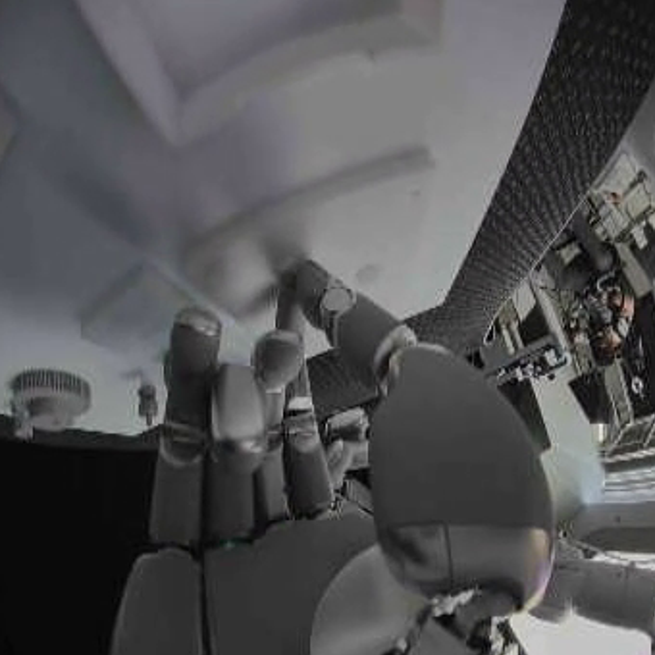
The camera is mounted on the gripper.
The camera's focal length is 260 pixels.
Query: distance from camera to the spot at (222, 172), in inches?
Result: About 3.1 inches.
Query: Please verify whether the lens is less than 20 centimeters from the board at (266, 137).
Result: yes
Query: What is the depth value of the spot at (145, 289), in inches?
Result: 4.0 inches or so.
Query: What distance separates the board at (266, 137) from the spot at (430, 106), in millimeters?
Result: Somewhere around 58 millimeters.
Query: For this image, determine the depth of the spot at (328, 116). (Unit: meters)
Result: That's 0.075 meters.
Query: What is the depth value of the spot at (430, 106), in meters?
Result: Close to 0.078 meters.
